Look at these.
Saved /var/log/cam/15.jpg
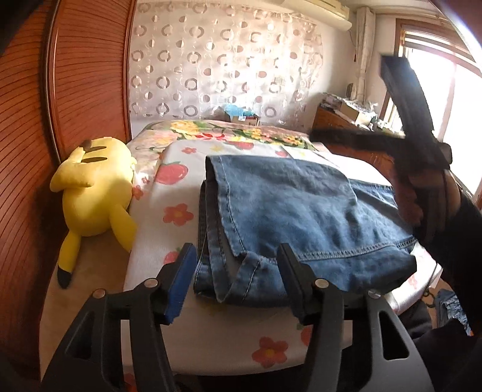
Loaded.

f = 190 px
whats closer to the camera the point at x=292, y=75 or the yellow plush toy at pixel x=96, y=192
The yellow plush toy at pixel x=96, y=192.
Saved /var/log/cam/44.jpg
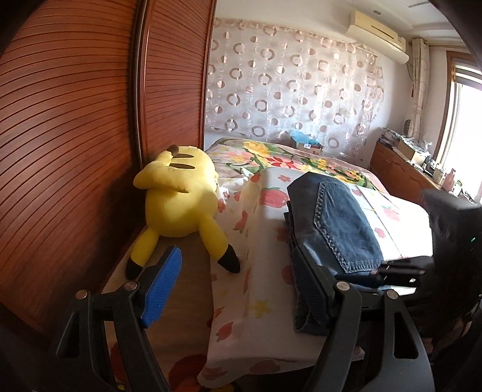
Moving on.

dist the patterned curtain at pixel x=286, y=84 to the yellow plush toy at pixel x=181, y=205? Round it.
191 cm.
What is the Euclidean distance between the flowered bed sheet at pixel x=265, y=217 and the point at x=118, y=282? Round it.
40 cm.
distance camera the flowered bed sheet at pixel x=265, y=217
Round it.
33 cm.
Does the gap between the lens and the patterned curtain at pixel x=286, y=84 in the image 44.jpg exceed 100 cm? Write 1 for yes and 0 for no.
1
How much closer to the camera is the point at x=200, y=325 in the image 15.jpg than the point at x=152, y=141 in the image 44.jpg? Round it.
52 cm.
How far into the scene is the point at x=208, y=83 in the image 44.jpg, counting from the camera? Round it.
179 cm.
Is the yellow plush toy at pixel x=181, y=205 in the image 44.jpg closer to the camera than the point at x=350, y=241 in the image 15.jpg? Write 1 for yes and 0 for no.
0
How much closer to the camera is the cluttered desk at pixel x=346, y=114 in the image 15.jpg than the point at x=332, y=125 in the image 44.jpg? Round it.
26 cm.
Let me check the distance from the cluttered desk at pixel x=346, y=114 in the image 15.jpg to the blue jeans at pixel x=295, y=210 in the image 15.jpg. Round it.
201 cm.
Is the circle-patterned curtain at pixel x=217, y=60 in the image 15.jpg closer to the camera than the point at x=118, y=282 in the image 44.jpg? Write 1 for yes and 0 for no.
0
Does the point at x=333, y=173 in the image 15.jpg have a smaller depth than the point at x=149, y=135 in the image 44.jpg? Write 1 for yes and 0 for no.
1
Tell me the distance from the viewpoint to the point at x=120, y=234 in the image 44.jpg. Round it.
60 cm.
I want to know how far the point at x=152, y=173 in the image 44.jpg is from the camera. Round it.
46 cm.
